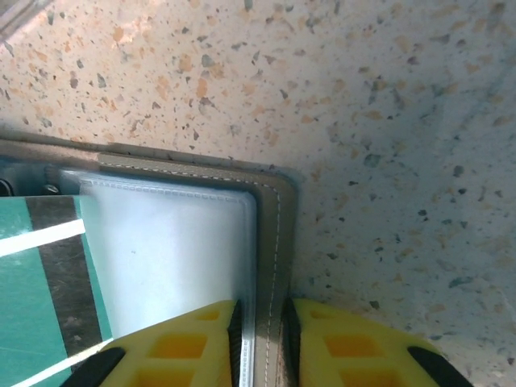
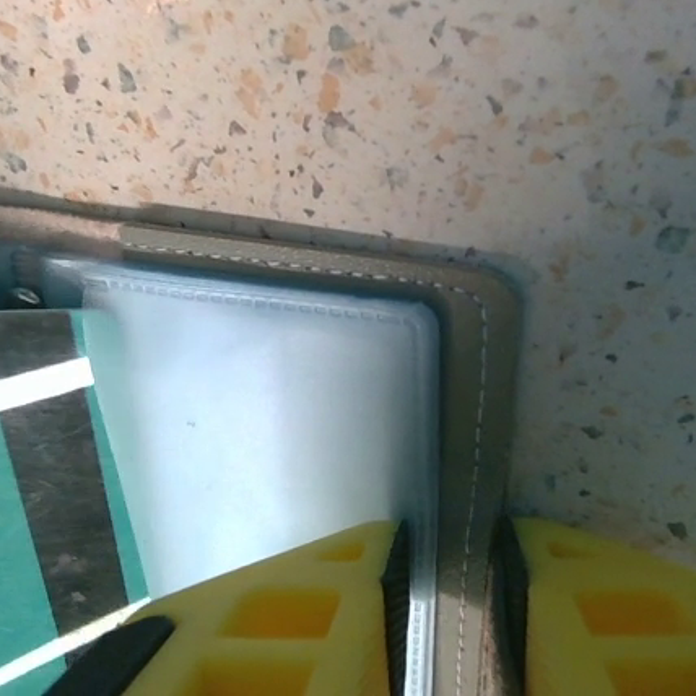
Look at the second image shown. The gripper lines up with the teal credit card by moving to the left.
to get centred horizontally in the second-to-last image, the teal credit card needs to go right.
